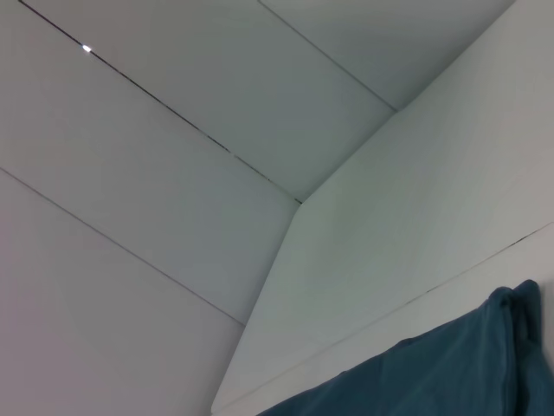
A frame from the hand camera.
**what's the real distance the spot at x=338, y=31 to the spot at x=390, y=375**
approximately 71.5 centimetres

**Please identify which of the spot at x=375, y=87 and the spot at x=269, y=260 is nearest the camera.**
the spot at x=375, y=87

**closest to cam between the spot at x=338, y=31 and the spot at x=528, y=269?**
the spot at x=528, y=269

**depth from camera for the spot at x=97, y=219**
approximately 110.3 centimetres

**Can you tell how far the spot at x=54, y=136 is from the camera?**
approximately 114.2 centimetres

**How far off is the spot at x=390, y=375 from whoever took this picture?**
approximately 51.7 centimetres

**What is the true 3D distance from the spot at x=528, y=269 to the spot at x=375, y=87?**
approximately 70.5 centimetres

